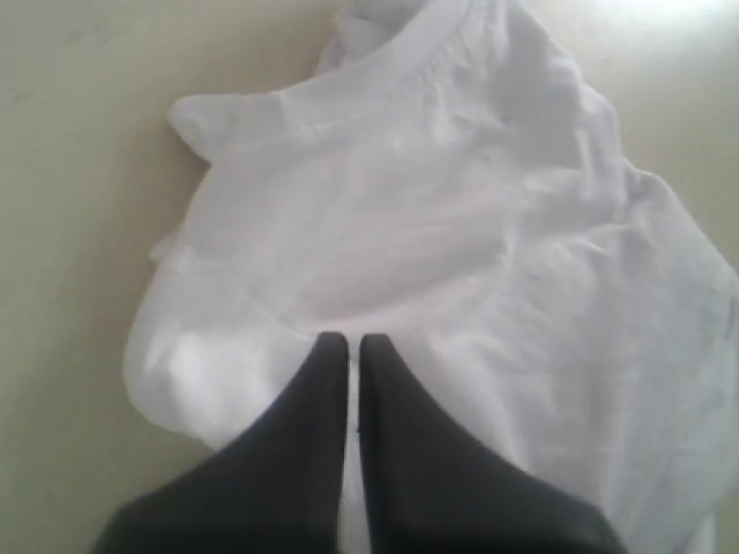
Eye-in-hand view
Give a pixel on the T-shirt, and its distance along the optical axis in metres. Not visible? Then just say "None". (x=439, y=221), 0.242 m
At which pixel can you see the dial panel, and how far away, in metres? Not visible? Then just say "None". None
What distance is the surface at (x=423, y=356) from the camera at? about 0.227 m
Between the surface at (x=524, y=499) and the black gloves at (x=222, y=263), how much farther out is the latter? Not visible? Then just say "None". None
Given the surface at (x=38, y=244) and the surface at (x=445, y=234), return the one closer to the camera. the surface at (x=38, y=244)
